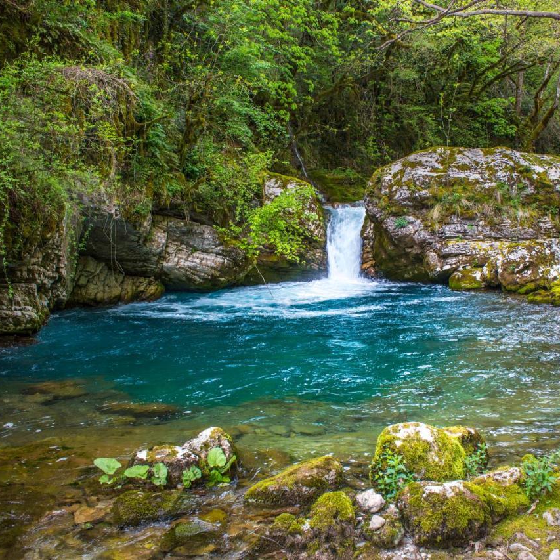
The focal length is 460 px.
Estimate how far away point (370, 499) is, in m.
3.084
